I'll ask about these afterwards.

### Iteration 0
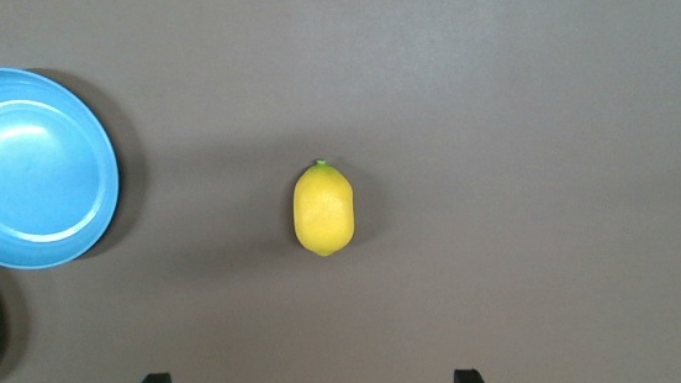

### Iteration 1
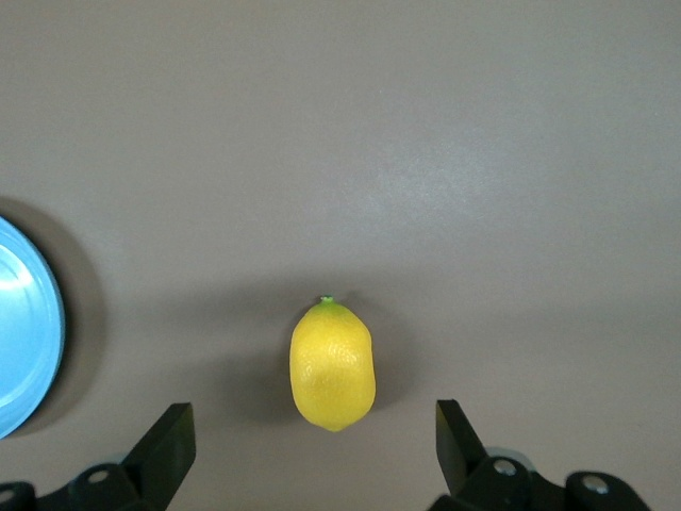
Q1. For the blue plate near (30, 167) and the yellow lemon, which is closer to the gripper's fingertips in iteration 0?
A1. The yellow lemon

